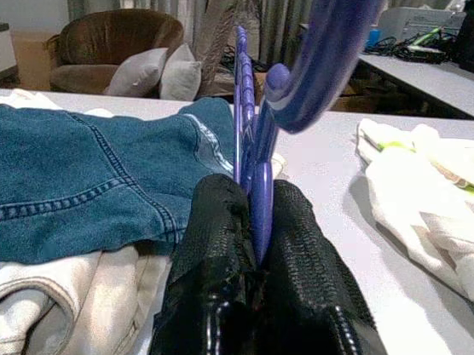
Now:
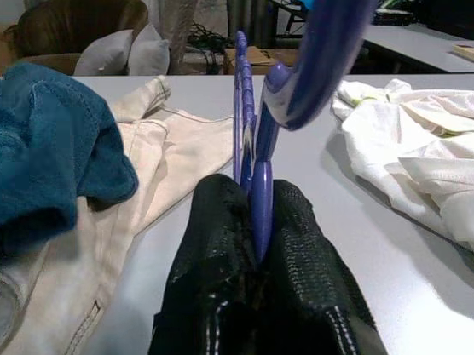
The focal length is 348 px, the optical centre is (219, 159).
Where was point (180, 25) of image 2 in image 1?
[214, 48]
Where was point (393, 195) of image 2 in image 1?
[411, 246]
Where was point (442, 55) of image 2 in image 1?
[472, 99]
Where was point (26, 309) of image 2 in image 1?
[77, 322]
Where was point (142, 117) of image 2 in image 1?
hidden
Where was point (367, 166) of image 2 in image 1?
[388, 214]
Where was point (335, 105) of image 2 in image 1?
[360, 146]
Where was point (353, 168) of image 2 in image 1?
[374, 215]
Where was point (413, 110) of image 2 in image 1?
[438, 160]
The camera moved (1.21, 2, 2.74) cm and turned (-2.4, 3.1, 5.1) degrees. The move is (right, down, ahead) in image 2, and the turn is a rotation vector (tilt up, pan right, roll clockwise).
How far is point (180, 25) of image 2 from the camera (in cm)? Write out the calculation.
Match in image 1: (214, 48)
Lens distortion: small
With the camera's turn undone = (214, 48) rotated by (2.4, -3.1, -5.1) degrees = (184, 33)
Shift in y = 33 - 25 = 8 px, too small to triangulate
Depth by eye ~ 124.9 cm
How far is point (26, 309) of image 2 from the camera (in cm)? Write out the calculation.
Match in image 1: (77, 322)
Lens distortion: small
With the camera's turn undone = (77, 322) rotated by (2.4, -3.1, -5.1) degrees = (72, 321)
Shift in x = 72 - 26 = 46 px
Pixels from centre = 72 - 219 = -147 px
Depth = (focal length * move right - pixels from centre * move ahead) / shift = (348 * 1.21 - (-147) * 2.74) / 46 = (421.08 - (-402.78)) / 46 = 823.86 / 46 = 17.9 cm
